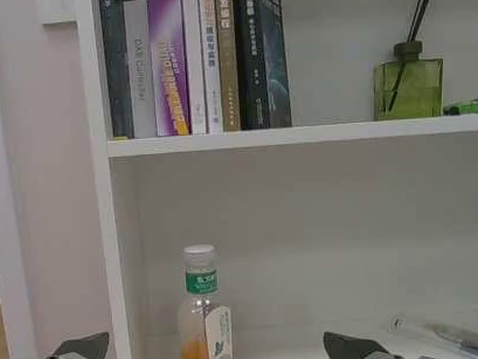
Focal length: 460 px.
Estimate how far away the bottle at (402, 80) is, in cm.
67.0
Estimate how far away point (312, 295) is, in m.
0.812
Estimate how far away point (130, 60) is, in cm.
57.6
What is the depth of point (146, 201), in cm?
77.4
